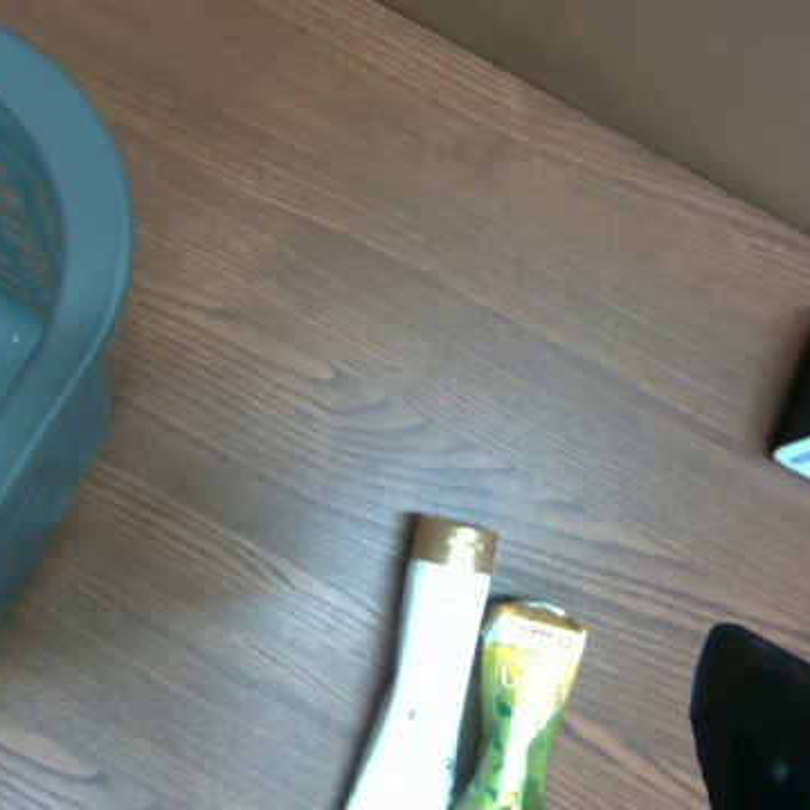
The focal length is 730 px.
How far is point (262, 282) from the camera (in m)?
0.48
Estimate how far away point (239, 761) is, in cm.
43.6
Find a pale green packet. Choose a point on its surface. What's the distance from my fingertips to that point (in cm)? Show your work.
Where the fingertips would meet: at (291, 667), depth ≈ 9.5 cm
Pale green packet: at (532, 644), depth ≈ 41.8 cm
Forward = object depth - fingertip depth = 41.8 - 9.5 = 32.3 cm
Right of the fingertips ≈ 13.5 cm
Down from the fingertips ≈ 10.2 cm
Straight-line distance = √(forward² + right² + down²) = √(32.3² + 13.5² + 10.2²) = 36.5 cm
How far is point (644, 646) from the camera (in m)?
0.46
